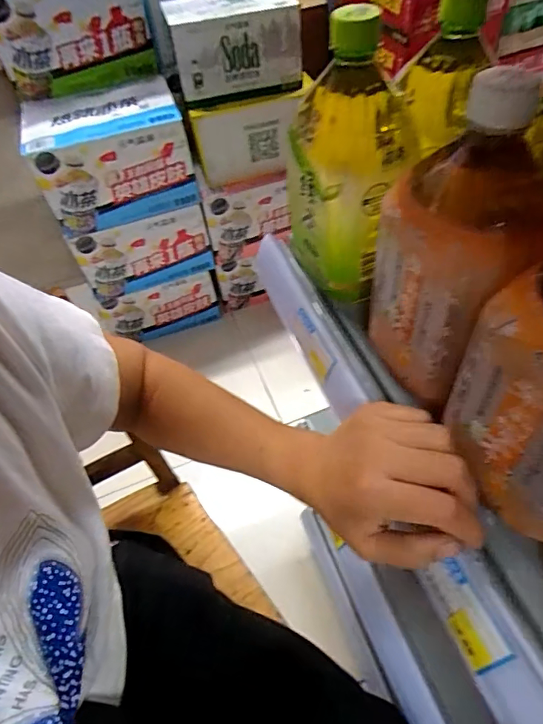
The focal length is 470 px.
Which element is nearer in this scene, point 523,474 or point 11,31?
point 523,474

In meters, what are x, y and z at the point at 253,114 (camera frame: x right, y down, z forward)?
(-0.045, -0.616, 1.165)

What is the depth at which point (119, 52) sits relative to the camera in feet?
3.80

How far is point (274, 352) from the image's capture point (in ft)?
4.81

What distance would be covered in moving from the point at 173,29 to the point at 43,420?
1.08 m

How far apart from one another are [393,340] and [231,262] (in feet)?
3.87

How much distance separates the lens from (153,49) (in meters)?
1.17

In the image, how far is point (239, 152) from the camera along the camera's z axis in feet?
4.13

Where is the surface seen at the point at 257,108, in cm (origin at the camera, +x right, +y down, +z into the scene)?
(-3.4, -62.6, 115.5)

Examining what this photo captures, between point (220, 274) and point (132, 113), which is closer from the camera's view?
point (132, 113)

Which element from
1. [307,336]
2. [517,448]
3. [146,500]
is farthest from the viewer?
[146,500]

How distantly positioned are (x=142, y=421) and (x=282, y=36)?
104.5 centimetres

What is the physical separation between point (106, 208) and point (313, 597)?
1.05m

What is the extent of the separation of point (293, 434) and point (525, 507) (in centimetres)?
17.3

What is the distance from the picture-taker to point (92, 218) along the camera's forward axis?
118.6 centimetres

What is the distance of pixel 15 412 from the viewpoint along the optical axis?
271 millimetres

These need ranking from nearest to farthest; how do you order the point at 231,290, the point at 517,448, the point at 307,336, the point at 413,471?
the point at 517,448, the point at 413,471, the point at 307,336, the point at 231,290

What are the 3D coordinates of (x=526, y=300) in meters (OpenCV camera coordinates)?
(0.108, -0.026, 0.194)

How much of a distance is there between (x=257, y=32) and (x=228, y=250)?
54.9cm

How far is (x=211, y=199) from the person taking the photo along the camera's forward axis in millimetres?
1252

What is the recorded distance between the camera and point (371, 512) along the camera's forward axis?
0.27 m

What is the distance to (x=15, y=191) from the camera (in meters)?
1.82

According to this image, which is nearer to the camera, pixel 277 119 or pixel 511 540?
pixel 511 540
